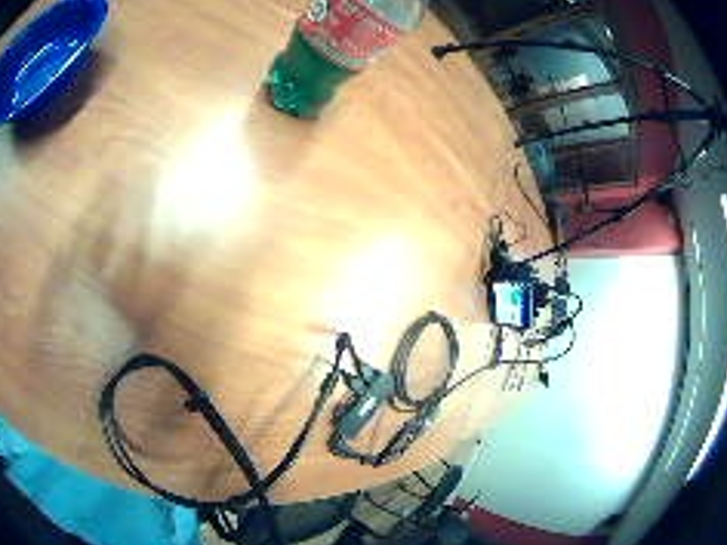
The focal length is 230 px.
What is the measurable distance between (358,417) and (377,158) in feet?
1.048

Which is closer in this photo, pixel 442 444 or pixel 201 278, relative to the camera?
pixel 201 278

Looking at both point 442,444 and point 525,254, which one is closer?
point 442,444

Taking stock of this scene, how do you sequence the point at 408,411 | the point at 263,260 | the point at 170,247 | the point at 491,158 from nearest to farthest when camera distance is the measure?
1. the point at 170,247
2. the point at 263,260
3. the point at 408,411
4. the point at 491,158

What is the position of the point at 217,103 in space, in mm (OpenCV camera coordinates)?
(-137, -164, 160)

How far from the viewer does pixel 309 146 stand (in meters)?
0.224

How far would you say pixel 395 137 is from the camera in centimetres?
30.3

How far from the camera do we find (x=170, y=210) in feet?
0.474

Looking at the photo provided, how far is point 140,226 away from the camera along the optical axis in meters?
0.129

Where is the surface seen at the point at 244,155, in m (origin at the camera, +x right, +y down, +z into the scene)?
(-0.109, -0.110, 0.182)

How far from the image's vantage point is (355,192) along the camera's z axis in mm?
260

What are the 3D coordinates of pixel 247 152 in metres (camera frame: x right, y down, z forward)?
(-0.107, -0.113, 0.184)

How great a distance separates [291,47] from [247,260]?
0.193 m

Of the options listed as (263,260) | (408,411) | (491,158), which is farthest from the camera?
(491,158)

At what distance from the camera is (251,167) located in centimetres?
18.7

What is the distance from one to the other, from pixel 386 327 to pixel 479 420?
1.317 feet

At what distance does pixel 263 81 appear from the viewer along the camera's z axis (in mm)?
185

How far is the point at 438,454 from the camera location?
379 mm

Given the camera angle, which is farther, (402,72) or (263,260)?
(402,72)

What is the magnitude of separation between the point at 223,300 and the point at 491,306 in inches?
18.64

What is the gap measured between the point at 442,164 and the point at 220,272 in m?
0.373

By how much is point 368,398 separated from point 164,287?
0.787 ft

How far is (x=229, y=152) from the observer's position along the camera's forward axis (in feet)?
0.568
